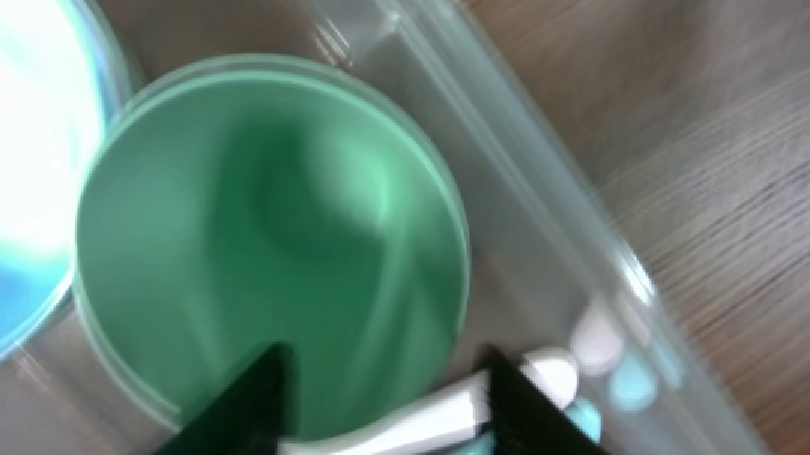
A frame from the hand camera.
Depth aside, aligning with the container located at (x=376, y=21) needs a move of zero centimetres to the left and five centimetres up.
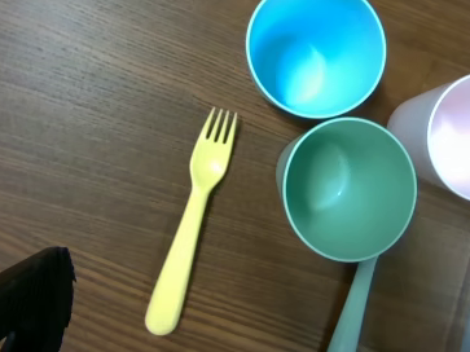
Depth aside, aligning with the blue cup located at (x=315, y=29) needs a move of three centimetres to the right and zero centimetres up.
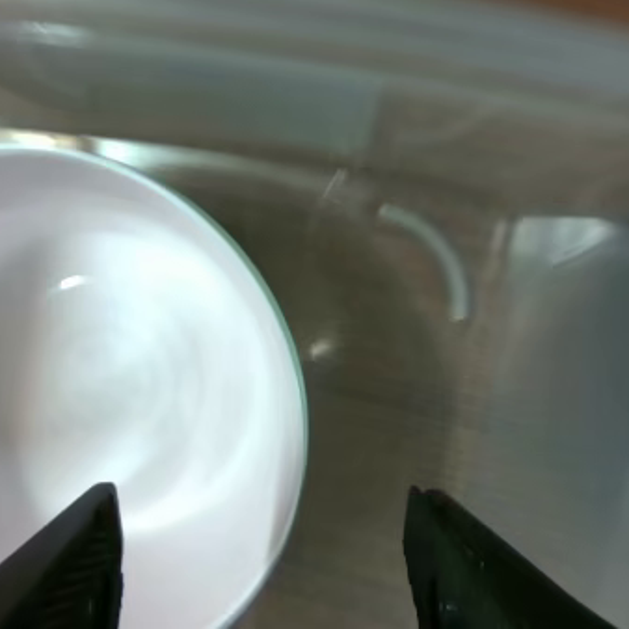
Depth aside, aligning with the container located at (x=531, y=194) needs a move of seven centimetres to the right and two centimetres up.
